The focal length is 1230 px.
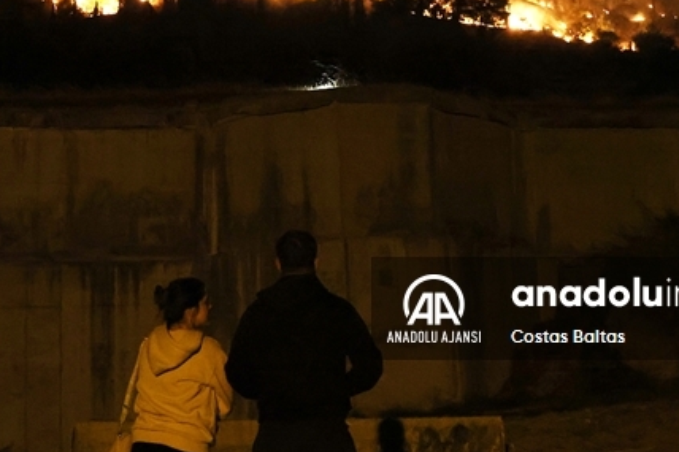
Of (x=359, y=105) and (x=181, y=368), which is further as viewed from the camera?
(x=359, y=105)

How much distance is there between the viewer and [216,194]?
48.2 feet

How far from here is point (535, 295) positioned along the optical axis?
15.1 meters

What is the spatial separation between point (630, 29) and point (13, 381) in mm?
52659

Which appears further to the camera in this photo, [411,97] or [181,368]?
[411,97]

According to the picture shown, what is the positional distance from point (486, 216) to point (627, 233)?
193cm

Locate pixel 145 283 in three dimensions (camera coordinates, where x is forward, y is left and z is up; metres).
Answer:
(14.42, 2.29, -0.67)

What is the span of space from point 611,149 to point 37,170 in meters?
7.11

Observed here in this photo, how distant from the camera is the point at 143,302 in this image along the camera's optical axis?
14.4 m

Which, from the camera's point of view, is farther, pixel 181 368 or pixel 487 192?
pixel 487 192

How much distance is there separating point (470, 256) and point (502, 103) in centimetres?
236

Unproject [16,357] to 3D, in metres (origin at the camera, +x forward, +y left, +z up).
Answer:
(14.04, 3.72, -1.52)

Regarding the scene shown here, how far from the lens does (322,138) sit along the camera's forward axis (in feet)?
46.8

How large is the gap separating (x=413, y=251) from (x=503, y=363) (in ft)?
5.93

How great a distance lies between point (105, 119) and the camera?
49.0 feet

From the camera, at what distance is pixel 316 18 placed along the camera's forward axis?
46.6 m

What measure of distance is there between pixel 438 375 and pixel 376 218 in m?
1.88

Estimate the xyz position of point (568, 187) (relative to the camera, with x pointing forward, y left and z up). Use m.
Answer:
(15.51, -2.83, 0.49)

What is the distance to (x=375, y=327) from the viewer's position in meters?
13.8

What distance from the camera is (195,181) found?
14839mm

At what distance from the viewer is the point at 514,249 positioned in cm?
1509
